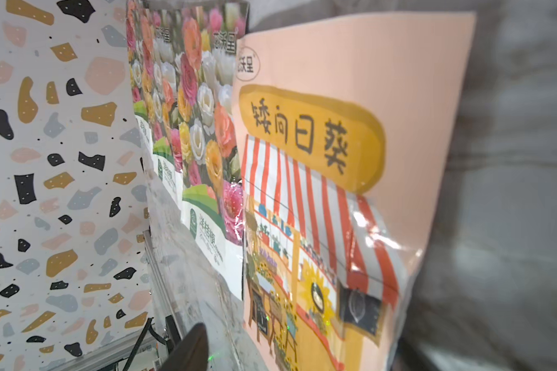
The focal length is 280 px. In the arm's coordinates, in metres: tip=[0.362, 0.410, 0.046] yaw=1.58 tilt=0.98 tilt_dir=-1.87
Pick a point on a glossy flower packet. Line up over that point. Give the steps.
Glossy flower packet: pixel (349, 86)
Spot straight below the gripper: (333, 315)
Gap right in the image ≈ 0.004 m
Gap up in the image ≈ 0.077 m
Image right, in the arm's axes = (cos(yaw), sin(yaw)) = (cos(1.58), sin(1.58)) = (-0.009, 1.000)
Image up, in the arm's axes = (-sin(yaw), cos(yaw)) = (-1.000, -0.009)
Move = gap right * image right + gap up * image up = 0.004 * (-0.009, 1.000) + 0.077 * (-1.000, -0.009) = (-0.077, 0.003) m
Target = tip + move = (0.362, 0.410) + (-0.077, 0.003) = (0.285, 0.413) m
Distance to move = sqrt((-0.077)^2 + 0.003^2) = 0.077 m
Already lined up (within 0.02 m)? 0.077 >= 0.02, so no
